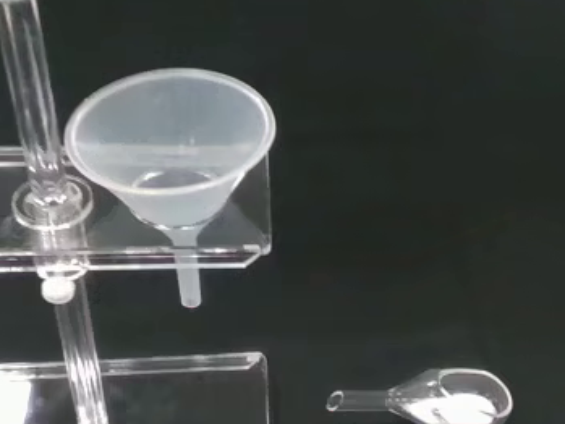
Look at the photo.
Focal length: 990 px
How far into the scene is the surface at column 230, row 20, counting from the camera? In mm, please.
Looks like 900 mm.
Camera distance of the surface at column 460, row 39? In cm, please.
Somewhere near 88.1 cm.
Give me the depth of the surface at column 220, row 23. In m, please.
0.897 m, roughly.
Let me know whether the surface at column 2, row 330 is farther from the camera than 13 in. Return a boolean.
True
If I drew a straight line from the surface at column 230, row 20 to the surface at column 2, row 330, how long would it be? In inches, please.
That's roughly 15.4 in.
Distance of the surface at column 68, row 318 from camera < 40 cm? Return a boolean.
False
